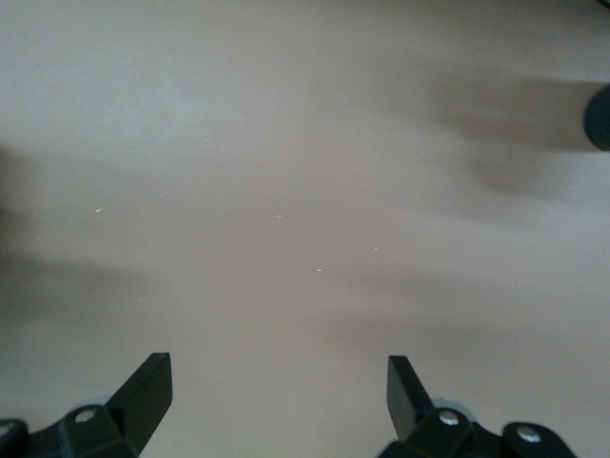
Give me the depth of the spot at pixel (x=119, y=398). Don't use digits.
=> One hundred seventeen millimetres.
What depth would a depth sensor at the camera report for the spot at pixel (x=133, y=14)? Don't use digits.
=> Four hundred ninety-nine millimetres.
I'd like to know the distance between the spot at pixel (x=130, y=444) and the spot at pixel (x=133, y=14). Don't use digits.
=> Five hundred fifty-eight millimetres.
